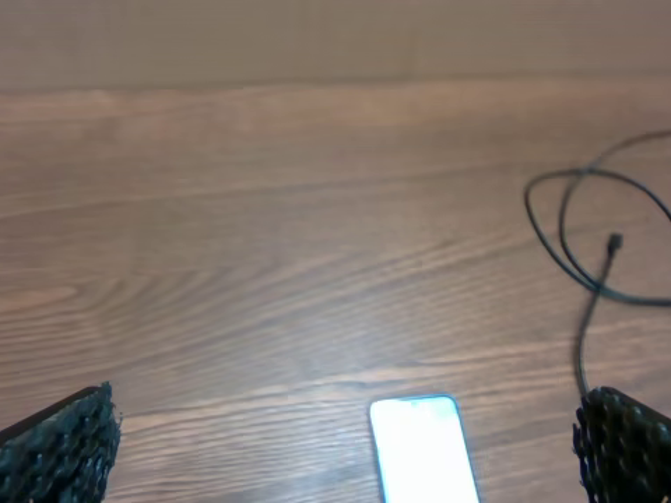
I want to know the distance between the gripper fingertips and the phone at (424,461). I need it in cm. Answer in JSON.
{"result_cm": 31.1}

